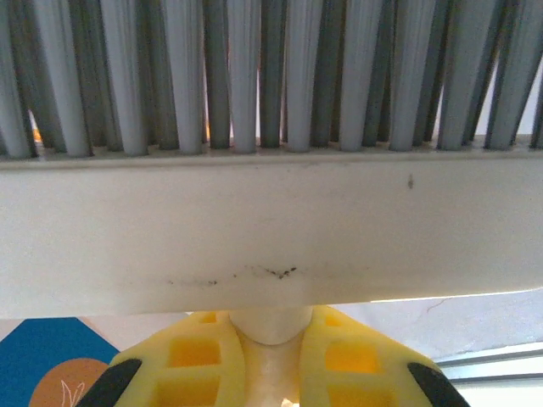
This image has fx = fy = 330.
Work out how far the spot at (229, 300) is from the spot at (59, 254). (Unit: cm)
3.3 cm
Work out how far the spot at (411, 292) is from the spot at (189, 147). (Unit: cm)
5.3 cm
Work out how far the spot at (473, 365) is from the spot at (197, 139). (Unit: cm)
40.2 cm
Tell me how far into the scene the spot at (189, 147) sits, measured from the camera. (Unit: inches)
2.4 in
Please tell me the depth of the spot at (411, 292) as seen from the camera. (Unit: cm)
6.8 cm
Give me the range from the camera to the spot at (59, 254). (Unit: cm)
6.2 cm
